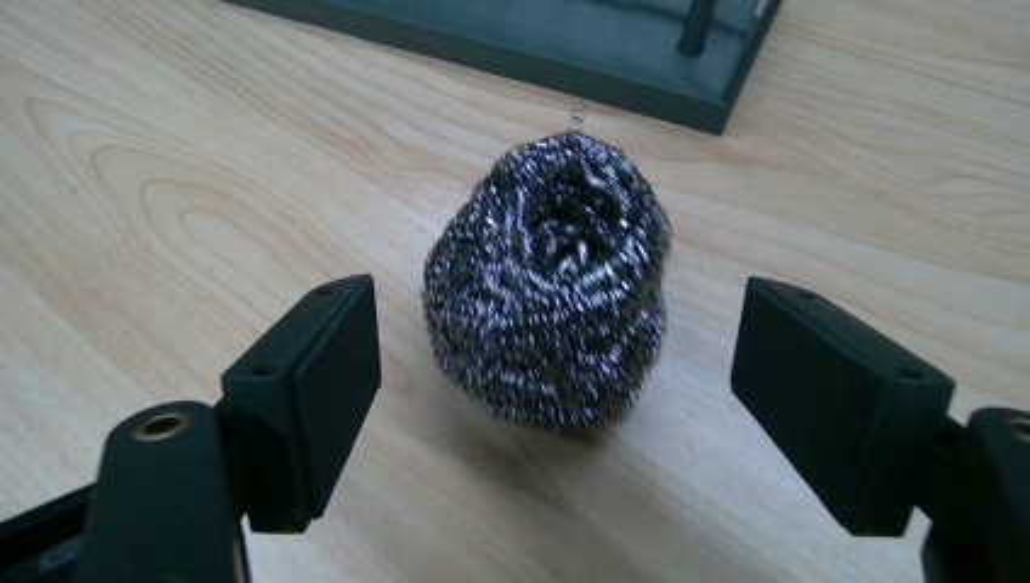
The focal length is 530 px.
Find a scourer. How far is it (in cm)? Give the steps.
Pixel: (550, 285)
Edge pixels: (475, 396), (643, 179)
Apparent size = √((643 − 475)² + (396 − 179)²) = 274 px
Physical size ≈ 5.7 cm
Depth = focal length × physical size / apparent size = 530 × 5.7 / 274 = 11.0 cm
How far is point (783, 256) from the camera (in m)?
0.160
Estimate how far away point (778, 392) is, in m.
0.088
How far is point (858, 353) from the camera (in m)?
0.072
